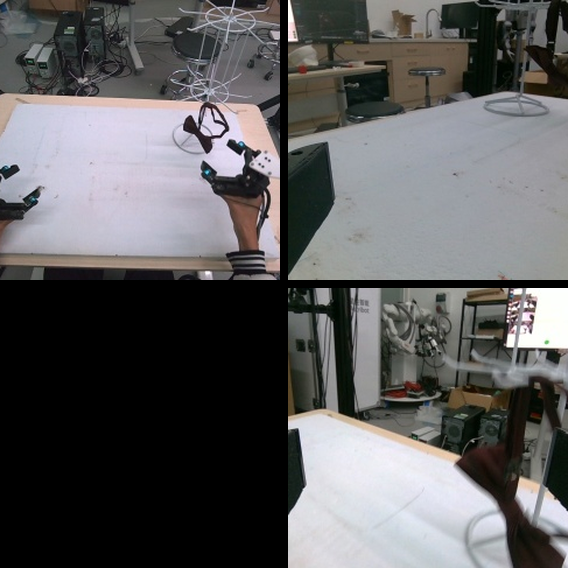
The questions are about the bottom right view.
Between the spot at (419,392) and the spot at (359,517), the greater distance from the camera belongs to the spot at (419,392).
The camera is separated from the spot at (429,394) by 3.29 m.
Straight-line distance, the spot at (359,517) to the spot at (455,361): 3.36 m.
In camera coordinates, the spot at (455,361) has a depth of 3.50 m.
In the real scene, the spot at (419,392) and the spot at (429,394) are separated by 0.15 m, point to point.
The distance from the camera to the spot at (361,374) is 2.57 m.
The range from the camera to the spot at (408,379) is 3.36 m.
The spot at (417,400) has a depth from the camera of 3.09 m.
